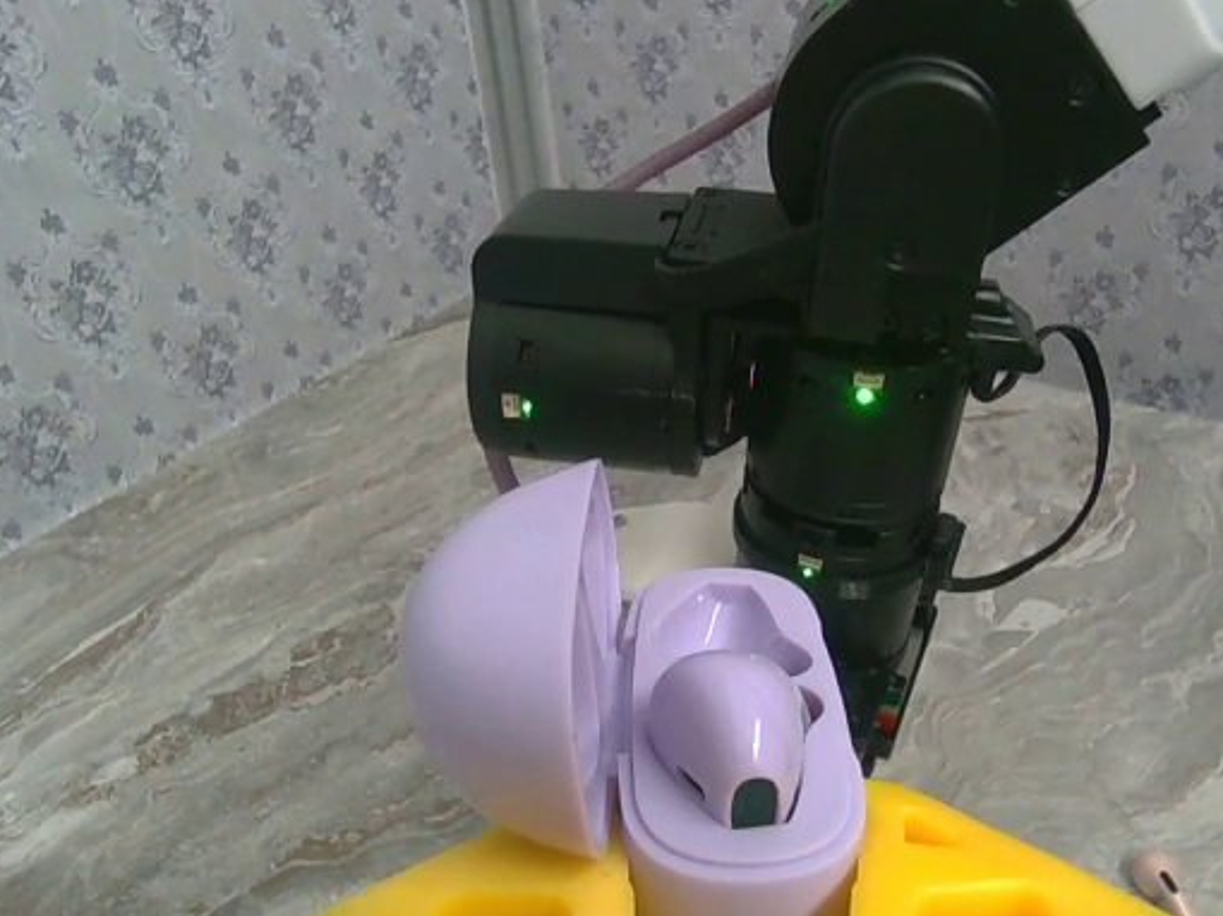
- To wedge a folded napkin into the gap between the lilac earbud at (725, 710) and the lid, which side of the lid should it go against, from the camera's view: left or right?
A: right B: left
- A
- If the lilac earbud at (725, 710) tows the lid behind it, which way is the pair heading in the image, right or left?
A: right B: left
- A
